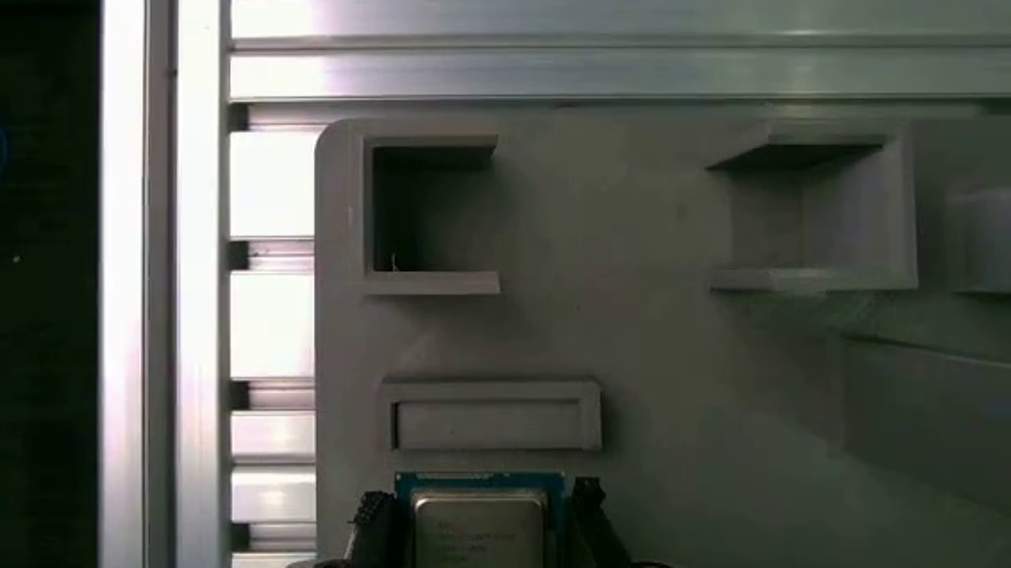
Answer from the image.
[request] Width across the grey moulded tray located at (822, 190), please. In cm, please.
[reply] approx. 4.6 centimeters
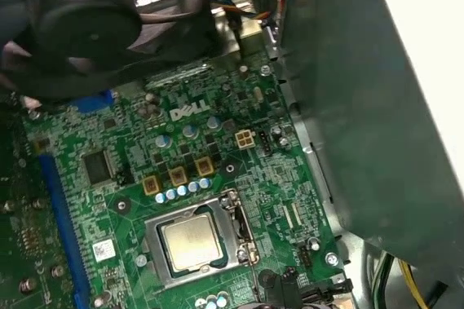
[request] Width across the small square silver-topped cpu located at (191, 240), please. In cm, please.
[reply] approx. 3.3 centimeters
